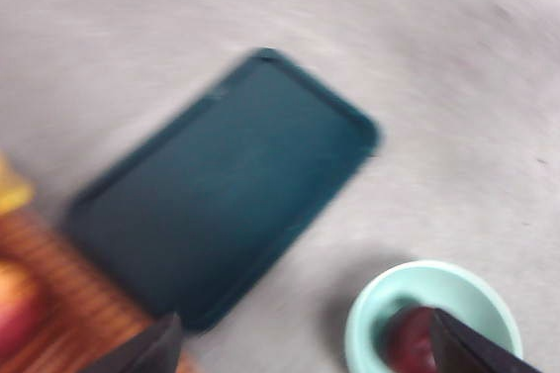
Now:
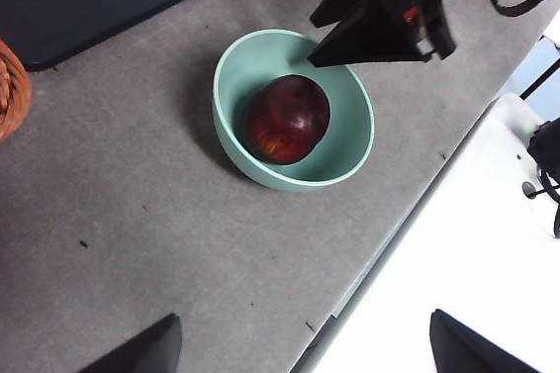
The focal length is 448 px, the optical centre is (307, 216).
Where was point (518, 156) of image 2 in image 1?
out of view
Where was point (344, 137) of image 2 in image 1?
hidden
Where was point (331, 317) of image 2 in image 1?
out of view
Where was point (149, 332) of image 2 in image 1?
on the gripper
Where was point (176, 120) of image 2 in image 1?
[318, 353]
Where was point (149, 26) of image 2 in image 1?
[286, 261]
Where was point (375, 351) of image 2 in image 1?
out of view
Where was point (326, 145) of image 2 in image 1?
hidden
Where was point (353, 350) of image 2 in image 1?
out of view
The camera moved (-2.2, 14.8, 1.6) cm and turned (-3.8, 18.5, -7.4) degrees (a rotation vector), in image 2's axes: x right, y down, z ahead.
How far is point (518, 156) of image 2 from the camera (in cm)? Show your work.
Match in image 1: out of view, so can't triangulate
Depth by eye ≈ 48.4 cm
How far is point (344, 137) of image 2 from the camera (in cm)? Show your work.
Match in image 1: hidden, so can't triangulate
Depth by eye ≈ 34.9 cm
